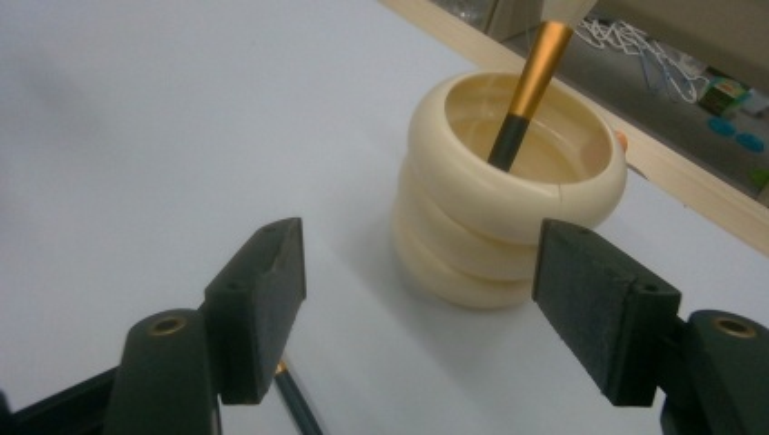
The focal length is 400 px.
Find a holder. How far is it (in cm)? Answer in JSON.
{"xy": [508, 212], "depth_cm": 16.3}
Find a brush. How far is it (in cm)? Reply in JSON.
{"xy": [528, 93], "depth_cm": 19.8}
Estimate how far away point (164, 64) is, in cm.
33.0
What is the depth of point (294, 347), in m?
0.205
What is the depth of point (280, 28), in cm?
38.8
